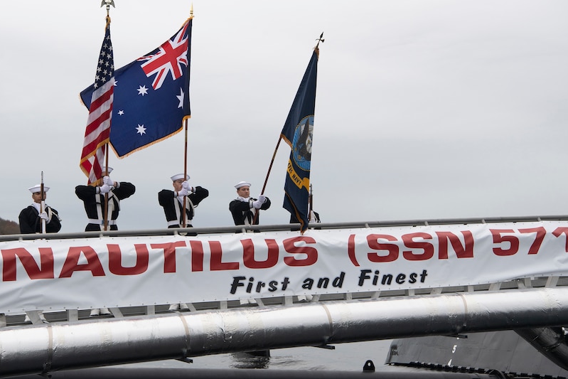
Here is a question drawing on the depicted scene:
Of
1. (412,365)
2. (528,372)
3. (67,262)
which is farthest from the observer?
(412,365)

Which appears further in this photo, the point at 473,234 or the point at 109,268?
the point at 473,234

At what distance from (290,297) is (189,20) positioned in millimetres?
6155

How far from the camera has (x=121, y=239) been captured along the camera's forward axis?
1344 cm

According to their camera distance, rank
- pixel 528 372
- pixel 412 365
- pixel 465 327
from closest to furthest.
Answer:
1. pixel 465 327
2. pixel 528 372
3. pixel 412 365

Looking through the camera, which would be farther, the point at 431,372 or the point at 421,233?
the point at 431,372

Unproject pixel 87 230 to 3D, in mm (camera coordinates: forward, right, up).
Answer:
(16447, -3938, -813)

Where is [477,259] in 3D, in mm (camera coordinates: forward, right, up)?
(15874, 3743, -1349)

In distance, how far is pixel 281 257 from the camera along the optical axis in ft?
47.5

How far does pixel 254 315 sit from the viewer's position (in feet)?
45.6

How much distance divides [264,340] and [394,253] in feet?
10.2

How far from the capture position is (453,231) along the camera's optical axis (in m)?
15.8

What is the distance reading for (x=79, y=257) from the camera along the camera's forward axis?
1302 centimetres

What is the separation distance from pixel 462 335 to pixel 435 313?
1.63 meters

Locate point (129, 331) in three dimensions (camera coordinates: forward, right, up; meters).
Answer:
(12.98, -2.44, -2.24)

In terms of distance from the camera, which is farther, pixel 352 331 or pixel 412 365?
pixel 412 365

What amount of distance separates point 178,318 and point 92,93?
5.22 m

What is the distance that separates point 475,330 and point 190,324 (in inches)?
220

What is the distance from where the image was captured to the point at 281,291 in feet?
47.3

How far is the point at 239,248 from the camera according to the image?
14132mm

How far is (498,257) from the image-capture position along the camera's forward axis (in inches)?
631

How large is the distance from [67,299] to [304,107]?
5636 mm

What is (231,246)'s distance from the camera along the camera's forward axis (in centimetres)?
1409
